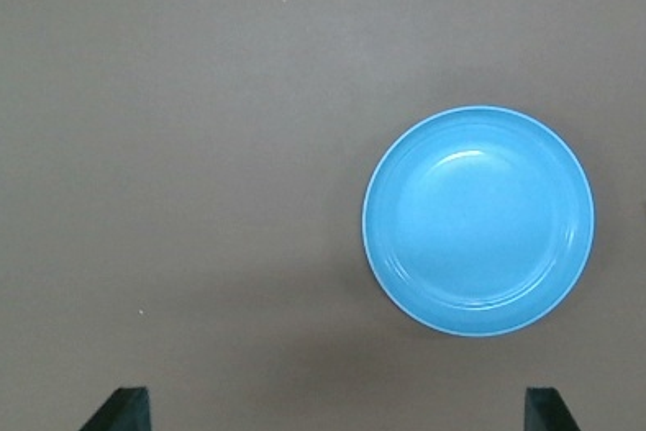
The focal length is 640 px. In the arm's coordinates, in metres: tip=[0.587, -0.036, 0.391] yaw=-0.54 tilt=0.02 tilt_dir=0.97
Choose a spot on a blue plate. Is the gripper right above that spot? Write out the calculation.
Blue plate: pixel (477, 210)
Going straight down, the gripper lands at: (367, 205)
Gap right in the image ≈ 0.096 m
Gap up in the image ≈ -0.010 m
Image right, in the arm's axes = (cos(yaw), sin(yaw)) = (cos(-0.54), sin(-0.54)) = (0.858, -0.514)
Image up, in the arm's axes = (-sin(yaw), cos(yaw)) = (0.514, 0.858)
Move = gap right × image right + gap up × image up = 0.096 × (0.858, -0.514) + (-0.010) × (0.514, 0.858) = (0.077, -0.058) m
Goal = tip + move = (0.587, -0.036) + (0.077, -0.058) = (0.664, -0.094) m
Length of the move = √(0.077² + (-0.058)²) = 0.096 m
Lined up (within 0.02 m)? 0.096 ≥ 0.02, so no
